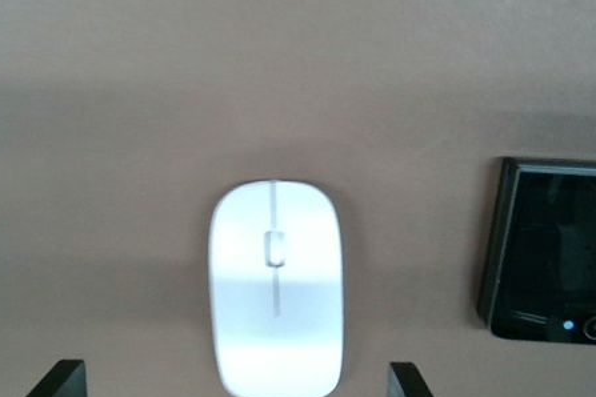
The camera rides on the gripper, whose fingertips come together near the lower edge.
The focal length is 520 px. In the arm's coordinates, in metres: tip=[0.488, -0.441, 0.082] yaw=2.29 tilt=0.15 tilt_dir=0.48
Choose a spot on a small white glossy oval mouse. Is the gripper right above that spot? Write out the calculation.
Small white glossy oval mouse: at (275, 291)
Where the gripper would land: (250, 305)
Error right in the picture ≈ 0.011 m
Error up in the picture ≈ 0.008 m
Picture right, in the arm's axes = (cos(yaw), sin(yaw)) = (cos(2.29), sin(2.29)) = (-0.659, 0.752)
Picture up, in the arm's axes = (-sin(yaw), cos(yaw)) = (-0.752, -0.659)
Move = error right * picture right + error up * picture up = 0.011 * (-0.659, 0.752) + 0.008 * (-0.752, -0.659) = (-0.013, 0.003) m
New position = tip + move = (0.488, -0.441) + (-0.013, 0.003) = (0.475, -0.438) m
Distance to move = sqrt((-0.013)^2 + 0.003^2) = 0.013 m
Lined up (within 0.02 m)? 0.013 < 0.02, so yes
